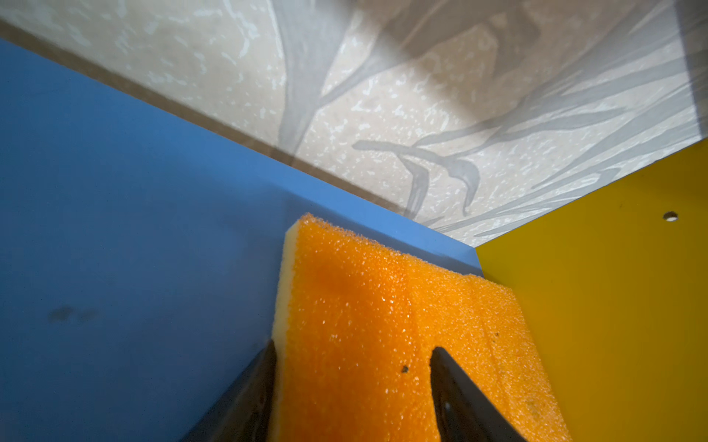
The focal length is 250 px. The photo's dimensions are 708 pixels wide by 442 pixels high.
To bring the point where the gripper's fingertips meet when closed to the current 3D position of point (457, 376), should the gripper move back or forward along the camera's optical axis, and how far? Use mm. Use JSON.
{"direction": "back", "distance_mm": 19}

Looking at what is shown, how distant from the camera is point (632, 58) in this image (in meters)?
0.205

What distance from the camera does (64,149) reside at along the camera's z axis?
9.3 centimetres

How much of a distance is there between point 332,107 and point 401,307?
0.564ft

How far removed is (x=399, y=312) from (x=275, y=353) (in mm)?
64

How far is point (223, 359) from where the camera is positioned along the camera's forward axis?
0.305ft

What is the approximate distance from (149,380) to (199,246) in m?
0.046

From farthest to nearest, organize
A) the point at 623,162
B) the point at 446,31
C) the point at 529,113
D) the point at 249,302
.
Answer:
the point at 623,162, the point at 529,113, the point at 446,31, the point at 249,302

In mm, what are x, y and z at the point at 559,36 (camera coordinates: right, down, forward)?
(158, -131, 189)

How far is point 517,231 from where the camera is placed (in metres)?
0.232

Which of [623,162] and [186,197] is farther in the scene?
[623,162]

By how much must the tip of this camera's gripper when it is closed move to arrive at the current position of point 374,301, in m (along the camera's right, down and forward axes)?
(0.011, -0.013, 0.029)

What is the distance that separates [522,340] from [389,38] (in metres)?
0.236

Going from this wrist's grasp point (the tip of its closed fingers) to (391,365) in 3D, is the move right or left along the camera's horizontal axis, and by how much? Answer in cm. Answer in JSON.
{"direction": "right", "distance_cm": 1.8}

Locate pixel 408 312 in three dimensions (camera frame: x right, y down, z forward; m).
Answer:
(0.030, 0.046, 0.132)

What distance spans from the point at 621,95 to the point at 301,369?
34.5 centimetres

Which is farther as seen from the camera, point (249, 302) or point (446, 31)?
point (446, 31)

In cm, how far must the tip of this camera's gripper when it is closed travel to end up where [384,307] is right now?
3.6

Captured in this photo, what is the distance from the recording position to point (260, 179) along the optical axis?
5.51 inches

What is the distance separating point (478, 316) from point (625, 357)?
0.091 meters

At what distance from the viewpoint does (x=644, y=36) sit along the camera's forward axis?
0.193 meters

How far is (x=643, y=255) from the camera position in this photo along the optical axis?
0.539ft

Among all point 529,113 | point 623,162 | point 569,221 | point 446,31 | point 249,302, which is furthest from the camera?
point 623,162

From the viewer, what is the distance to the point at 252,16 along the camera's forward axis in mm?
168

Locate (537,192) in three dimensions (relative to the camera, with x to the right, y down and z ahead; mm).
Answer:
(254, -35, 342)

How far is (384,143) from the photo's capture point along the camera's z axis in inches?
10.17

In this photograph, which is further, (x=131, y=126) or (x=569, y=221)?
(x=569, y=221)
